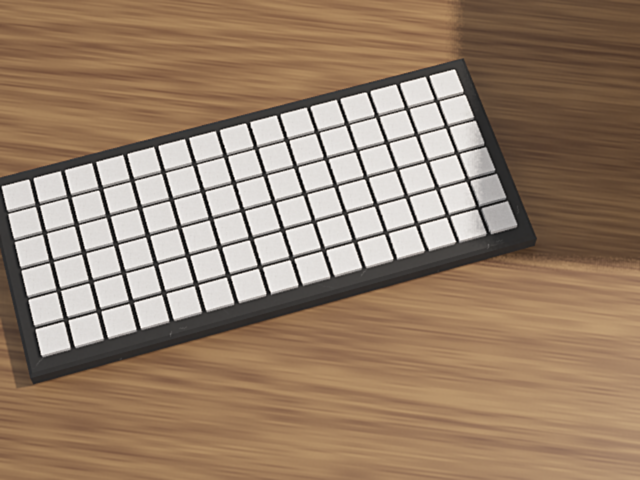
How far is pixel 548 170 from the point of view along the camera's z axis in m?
0.90

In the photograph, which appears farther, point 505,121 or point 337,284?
point 505,121

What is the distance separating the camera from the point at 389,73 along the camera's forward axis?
92.7 cm

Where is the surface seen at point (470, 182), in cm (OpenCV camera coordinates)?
(8.9, -3.4, 87.8)

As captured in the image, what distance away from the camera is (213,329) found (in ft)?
2.76

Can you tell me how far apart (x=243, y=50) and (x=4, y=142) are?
0.522 feet

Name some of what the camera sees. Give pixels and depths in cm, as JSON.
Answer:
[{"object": "keyboard", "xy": [254, 218], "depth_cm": 86.4}]

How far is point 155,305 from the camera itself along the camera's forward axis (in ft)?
2.75

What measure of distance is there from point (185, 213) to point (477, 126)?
18.3cm

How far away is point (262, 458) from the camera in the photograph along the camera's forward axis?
818mm

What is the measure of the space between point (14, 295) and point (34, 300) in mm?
13

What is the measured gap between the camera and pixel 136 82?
3.031 feet

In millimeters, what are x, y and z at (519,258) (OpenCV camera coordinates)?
(117, 11, 872)

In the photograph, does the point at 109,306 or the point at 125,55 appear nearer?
the point at 109,306

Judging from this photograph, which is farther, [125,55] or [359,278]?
[125,55]

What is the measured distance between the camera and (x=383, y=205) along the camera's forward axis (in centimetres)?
86.8

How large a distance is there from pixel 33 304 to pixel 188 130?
14.2 cm

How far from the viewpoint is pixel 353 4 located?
0.95 m
